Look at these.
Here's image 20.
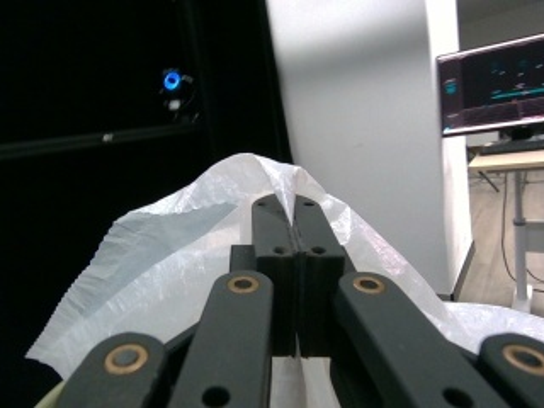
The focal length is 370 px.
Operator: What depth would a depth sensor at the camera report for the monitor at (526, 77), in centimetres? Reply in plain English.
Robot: The depth of the monitor at (526, 77) is 154 cm.
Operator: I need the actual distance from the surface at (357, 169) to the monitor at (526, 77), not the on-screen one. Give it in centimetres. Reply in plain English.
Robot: The Euclidean distance from the surface at (357, 169) to the monitor at (526, 77) measures 77 cm.
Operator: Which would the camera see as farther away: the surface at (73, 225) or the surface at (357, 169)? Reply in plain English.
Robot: Ranking the surface at (73, 225) and the surface at (357, 169) by depth, the farther comes out as the surface at (357, 169).
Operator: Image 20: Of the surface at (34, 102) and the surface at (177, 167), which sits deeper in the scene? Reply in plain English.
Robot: Between the surface at (34, 102) and the surface at (177, 167), the object deeper in the scene is the surface at (177, 167).
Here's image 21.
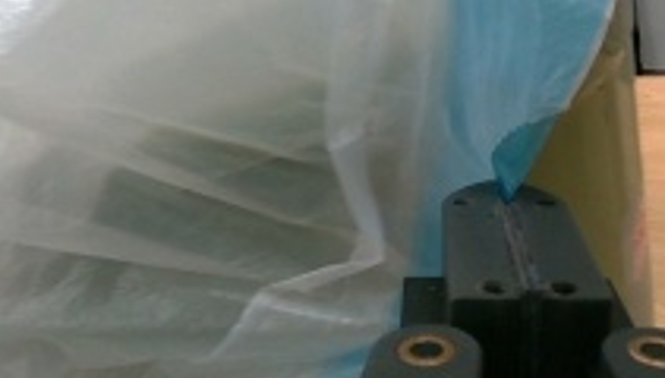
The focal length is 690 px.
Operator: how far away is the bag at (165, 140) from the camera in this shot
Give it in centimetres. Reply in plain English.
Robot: In camera coordinates, the bag at (165, 140) has a depth of 15 cm.
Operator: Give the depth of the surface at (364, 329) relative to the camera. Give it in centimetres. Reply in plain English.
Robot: Measured from the camera, the surface at (364, 329) is 13 cm away.
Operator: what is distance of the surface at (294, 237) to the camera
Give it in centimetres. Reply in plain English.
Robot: The surface at (294, 237) sits 15 cm from the camera.
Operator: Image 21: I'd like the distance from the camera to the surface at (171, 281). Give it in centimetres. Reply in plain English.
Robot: The depth of the surface at (171, 281) is 15 cm.
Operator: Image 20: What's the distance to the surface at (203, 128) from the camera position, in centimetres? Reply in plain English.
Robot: The surface at (203, 128) appears at a camera distance of 159 cm.
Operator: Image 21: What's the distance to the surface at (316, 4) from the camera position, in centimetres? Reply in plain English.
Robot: Looking through the camera, the surface at (316, 4) is about 14 cm away.
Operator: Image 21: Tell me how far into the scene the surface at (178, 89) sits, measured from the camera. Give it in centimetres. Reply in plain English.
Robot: Looking through the camera, the surface at (178, 89) is about 15 cm away.
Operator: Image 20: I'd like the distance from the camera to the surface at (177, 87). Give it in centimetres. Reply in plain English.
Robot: Looking through the camera, the surface at (177, 87) is about 148 cm away.
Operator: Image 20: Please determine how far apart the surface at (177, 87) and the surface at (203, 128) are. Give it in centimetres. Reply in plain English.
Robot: The direct distance between the surface at (177, 87) and the surface at (203, 128) works out to 20 cm.
